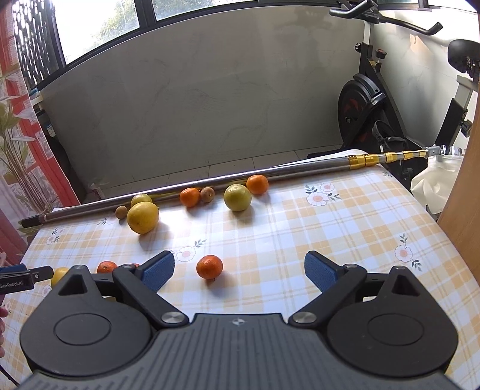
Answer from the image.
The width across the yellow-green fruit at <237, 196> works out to 4.7 cm.
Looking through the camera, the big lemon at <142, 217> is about 36.2 cm away.
